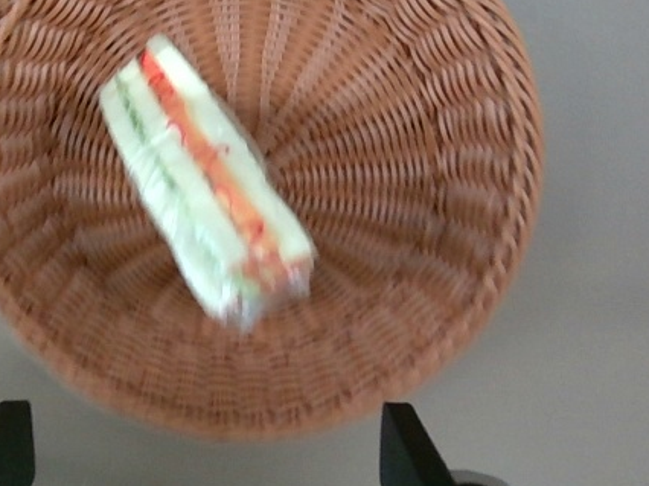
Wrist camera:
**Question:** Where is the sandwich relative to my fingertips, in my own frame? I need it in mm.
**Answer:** left by 8 mm, up by 49 mm and forward by 91 mm

